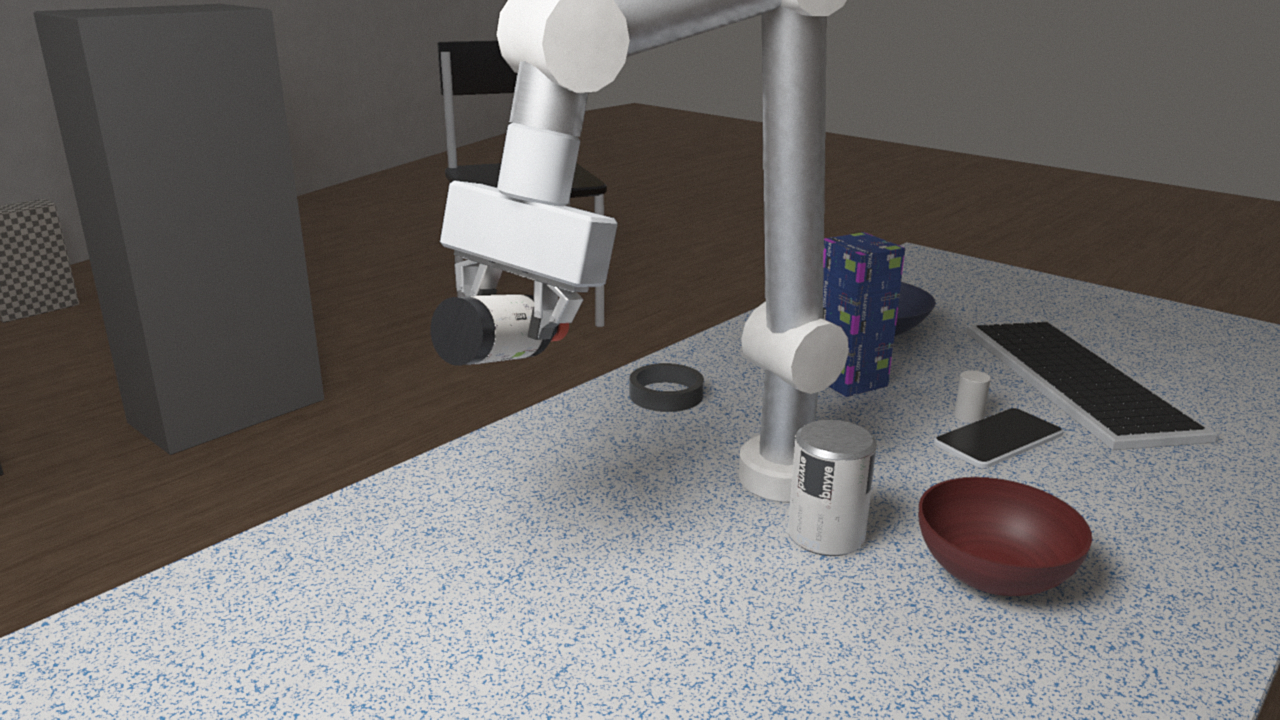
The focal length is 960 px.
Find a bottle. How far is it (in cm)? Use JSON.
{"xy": [487, 329], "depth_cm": 72.2}
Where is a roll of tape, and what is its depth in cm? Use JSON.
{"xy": [666, 398], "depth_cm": 116.7}
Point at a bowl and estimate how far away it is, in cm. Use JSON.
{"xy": [1002, 534], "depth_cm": 91.9}
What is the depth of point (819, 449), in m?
0.86
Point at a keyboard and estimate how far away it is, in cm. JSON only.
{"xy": [1090, 387], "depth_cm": 121.2}
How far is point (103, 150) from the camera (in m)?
2.02
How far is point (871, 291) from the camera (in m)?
1.17
